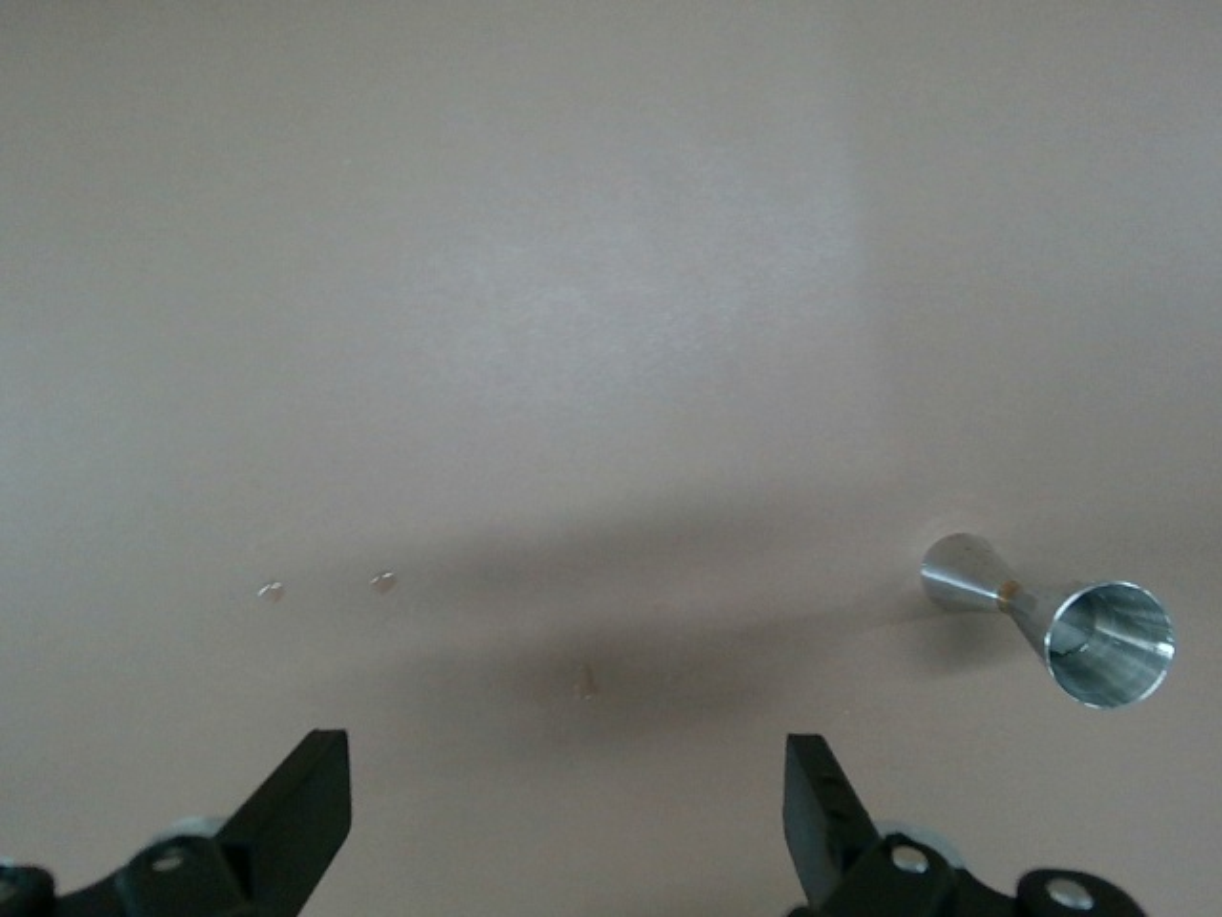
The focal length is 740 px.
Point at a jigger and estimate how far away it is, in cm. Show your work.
Position in the image: (1100, 639)
Edge pixels: (922, 587), (1169, 663)
Span in the image = √((1169 - 922)² + (663 - 587)²) = 258 px
Actual span ≈ 11.4 cm
Depth = focal length × actual span / span in the image = 740 × 11.4 / 258 = 32.7 cm
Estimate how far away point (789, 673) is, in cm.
38.1
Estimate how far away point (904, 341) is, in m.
0.367
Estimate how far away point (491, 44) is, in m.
0.346
